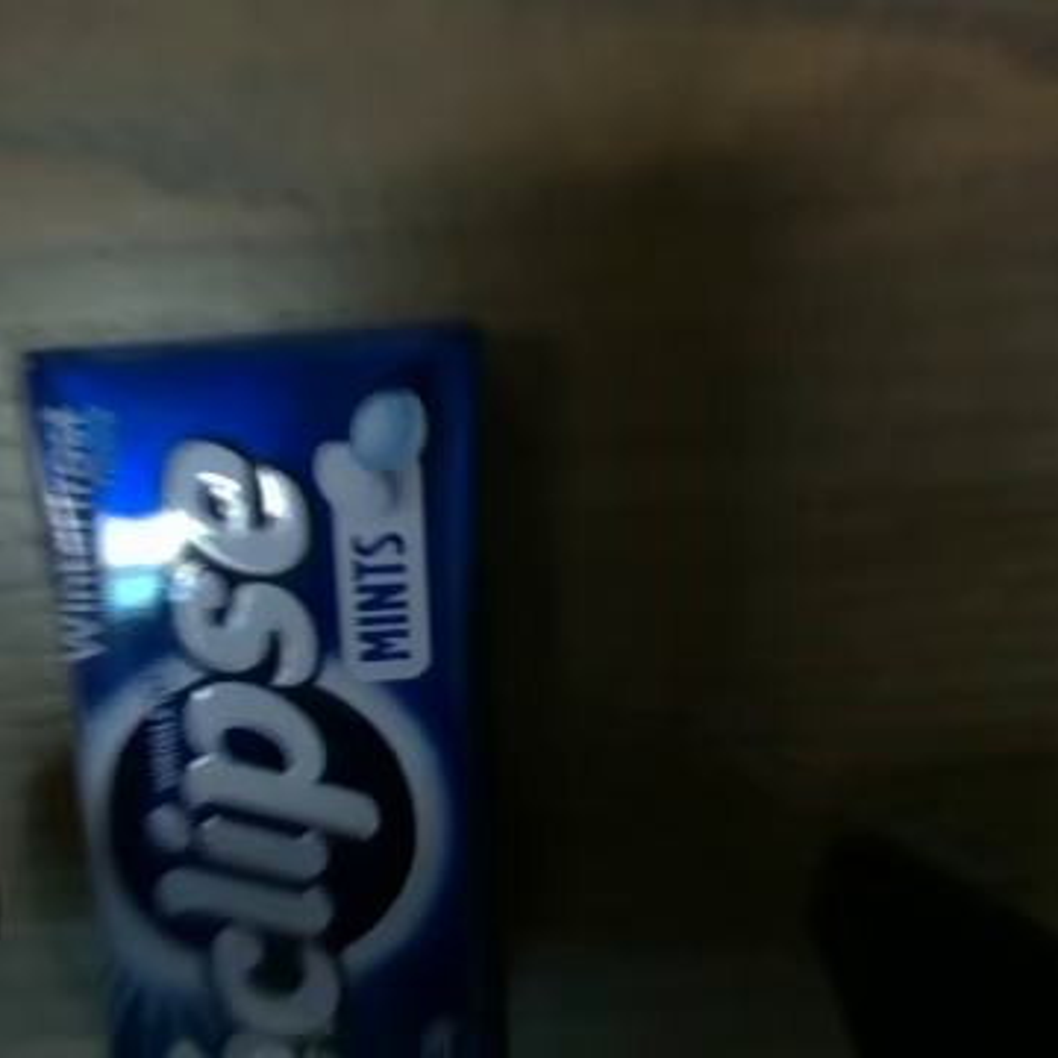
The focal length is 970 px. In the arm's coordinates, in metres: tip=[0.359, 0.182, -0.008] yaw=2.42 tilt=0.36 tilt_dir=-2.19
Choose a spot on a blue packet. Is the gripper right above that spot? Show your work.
Blue packet: pixel (254, 459)
Where the gripper would land: (417, 833)
Offset right in the image ≈ -0.012 m
Offset up in the image ≈ 0.040 m
Image right, in the arm's axes = (cos(yaw), sin(yaw)) = (cos(2.42), sin(2.42)) = (-0.751, 0.661)
Image up, in the arm's axes = (-sin(yaw), cos(yaw)) = (-0.661, -0.751)
Move = offset right × image right + offset up × image up = -0.012 × (-0.751, 0.661) + 0.040 × (-0.661, -0.751) = (-0.017, -0.038) m
Target = tip + move = (0.359, 0.182) + (-0.017, -0.038) = (0.342, 0.144) m
Length of the move = √((-0.017)² + (-0.038)²) = 0.042 m
Lined up (within 0.02 m)? 0.042 ≥ 0.02, so no
